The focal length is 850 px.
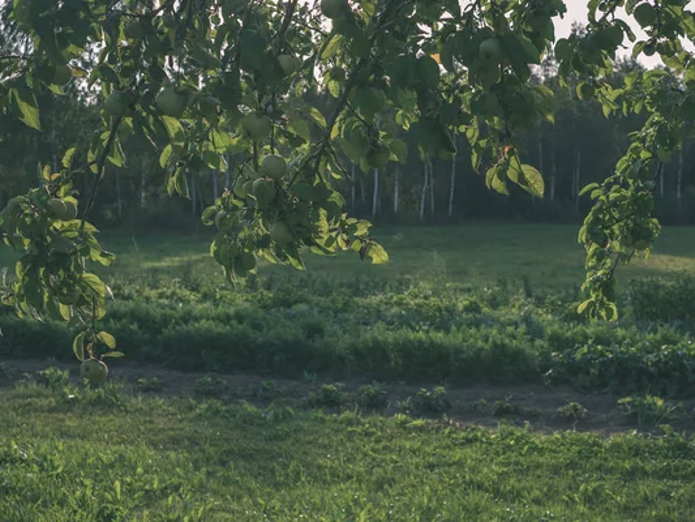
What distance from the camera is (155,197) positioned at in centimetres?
3965

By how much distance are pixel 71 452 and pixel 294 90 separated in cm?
309

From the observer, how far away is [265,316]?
926 centimetres

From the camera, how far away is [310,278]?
46.4 ft

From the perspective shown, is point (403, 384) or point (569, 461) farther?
point (403, 384)

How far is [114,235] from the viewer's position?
34.6 metres

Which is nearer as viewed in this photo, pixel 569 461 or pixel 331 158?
pixel 331 158

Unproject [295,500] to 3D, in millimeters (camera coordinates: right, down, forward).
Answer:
(-277, 1270, 4488)

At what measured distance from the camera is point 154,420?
616 centimetres

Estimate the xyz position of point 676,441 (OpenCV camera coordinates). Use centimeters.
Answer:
(210, 116, 541)

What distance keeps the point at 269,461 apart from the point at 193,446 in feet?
1.92

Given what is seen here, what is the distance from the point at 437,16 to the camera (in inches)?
78.1

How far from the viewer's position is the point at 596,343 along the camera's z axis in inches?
311

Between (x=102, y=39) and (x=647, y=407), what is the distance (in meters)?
5.16

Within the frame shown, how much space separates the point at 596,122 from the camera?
42.5 meters

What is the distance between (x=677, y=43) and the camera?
3898 millimetres

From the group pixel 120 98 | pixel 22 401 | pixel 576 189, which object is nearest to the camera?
pixel 120 98

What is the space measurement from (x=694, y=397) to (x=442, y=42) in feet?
18.9

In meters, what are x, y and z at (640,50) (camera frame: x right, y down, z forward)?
(1.36, -0.98, 3.92)

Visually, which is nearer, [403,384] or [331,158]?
[331,158]

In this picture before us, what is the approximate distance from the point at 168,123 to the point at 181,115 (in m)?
0.11

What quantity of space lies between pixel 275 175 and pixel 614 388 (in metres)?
5.54

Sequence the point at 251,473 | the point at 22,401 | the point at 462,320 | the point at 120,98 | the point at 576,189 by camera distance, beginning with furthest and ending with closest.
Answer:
the point at 576,189, the point at 462,320, the point at 22,401, the point at 251,473, the point at 120,98
